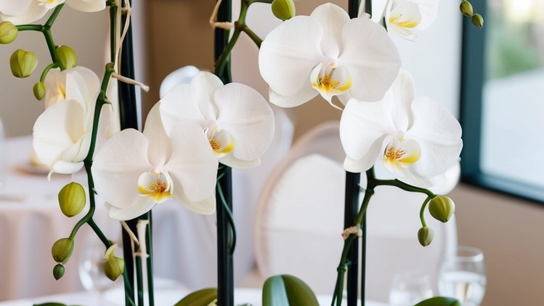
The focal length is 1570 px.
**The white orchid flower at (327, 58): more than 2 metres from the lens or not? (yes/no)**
no

